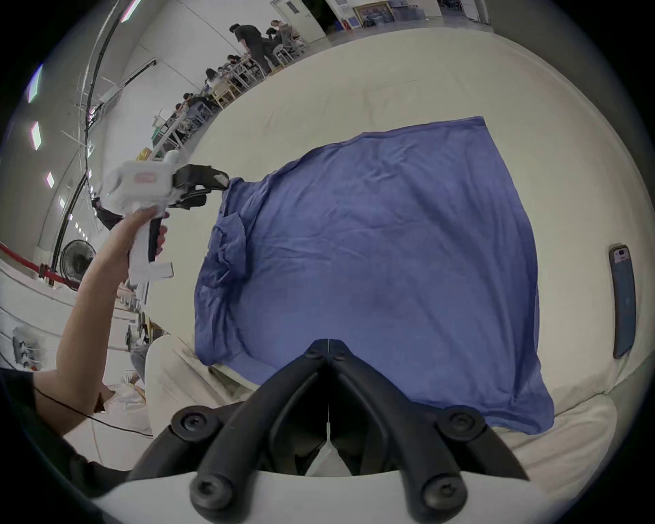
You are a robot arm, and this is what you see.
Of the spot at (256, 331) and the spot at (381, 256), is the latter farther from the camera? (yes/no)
No
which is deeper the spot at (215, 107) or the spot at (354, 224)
The spot at (215, 107)
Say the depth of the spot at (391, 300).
About 19.6 cm
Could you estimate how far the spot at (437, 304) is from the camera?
About 17.1 cm
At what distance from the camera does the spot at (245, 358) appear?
About 25.8 cm
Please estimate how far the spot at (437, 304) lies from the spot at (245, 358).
About 27.2 cm
